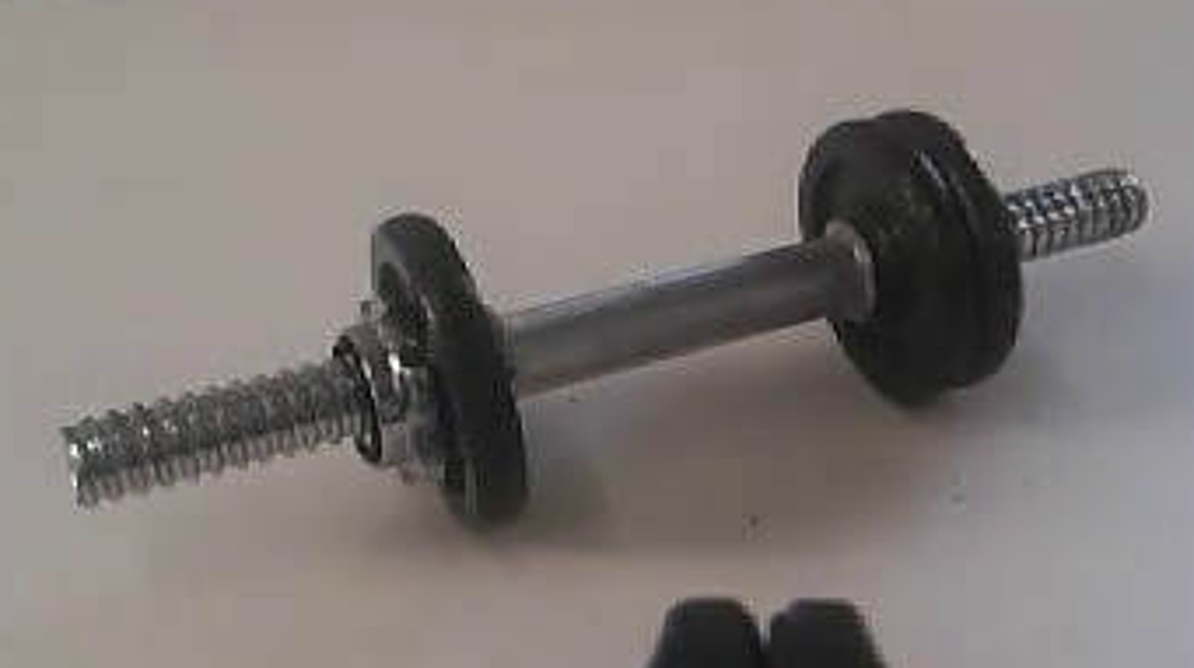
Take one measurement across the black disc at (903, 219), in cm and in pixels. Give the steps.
Real size ~ 8.8 cm
Endpoints: (872, 121), (958, 387)
Size in pixels = sqrt((958 - 872)**2 + (387 - 121)**2) = 280 px
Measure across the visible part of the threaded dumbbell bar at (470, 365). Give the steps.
Real size ~ 34.7 cm
Endpoints: (69, 450), (1138, 225)
Size in pixels = sqrt((1138 - 69)**2 + (450 - 225)**2) = 1092 px
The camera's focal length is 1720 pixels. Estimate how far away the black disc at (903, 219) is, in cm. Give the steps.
Distance = focal length * real size / size in pixels = 1720 * 8.8 / 280 = 54.1 cm
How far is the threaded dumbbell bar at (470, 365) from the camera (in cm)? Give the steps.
Distance = focal length * real size / size in pixels = 1720 * 34.7 / 1092 = 54.7 cm
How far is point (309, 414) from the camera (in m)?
0.472
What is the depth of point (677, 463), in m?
0.538
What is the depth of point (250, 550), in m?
0.492
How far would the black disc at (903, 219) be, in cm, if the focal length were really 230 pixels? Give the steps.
Distance = focal length * real size / size in pixels = 230 * 8.8 / 280 = 7.2 cm
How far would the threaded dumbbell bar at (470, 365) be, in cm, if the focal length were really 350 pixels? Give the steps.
Distance = focal length * real size / size in pixels = 350 * 34.7 / 1092 = 11.1 cm
